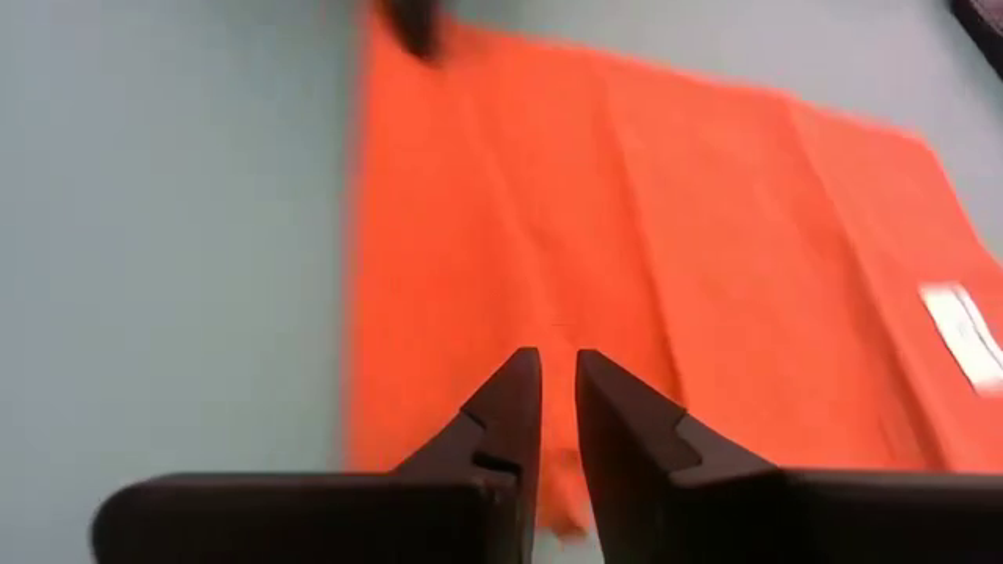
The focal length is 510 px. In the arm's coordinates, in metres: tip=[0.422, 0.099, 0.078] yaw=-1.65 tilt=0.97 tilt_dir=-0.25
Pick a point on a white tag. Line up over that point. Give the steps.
White tag: at (963, 328)
Spot straight below the gripper: (480, 463)
Offset right in the image: about 0.269 m
Offset up in the image: about 0.091 m
Image right, in the arm's axes = (cos(yaw), sin(yaw)) = (cos(-1.65), sin(-1.65)) = (-0.079, -0.997)
Image up, in the arm's axes = (-sin(yaw), cos(yaw)) = (0.997, -0.079)
Move = offset right * image right + offset up * image up = 0.269 * (-0.079, -0.997) + 0.091 * (0.997, -0.079) = (0.069, -0.275) m
New position = tip + move = (0.422, 0.099) + (0.069, -0.275) = (0.491, -0.176) m
Length of the move = sqrt(0.069^2 + (-0.275)^2) = 0.284 m
Lined up before moving (within 0.02 m)? 0.284 >= 0.02, so no
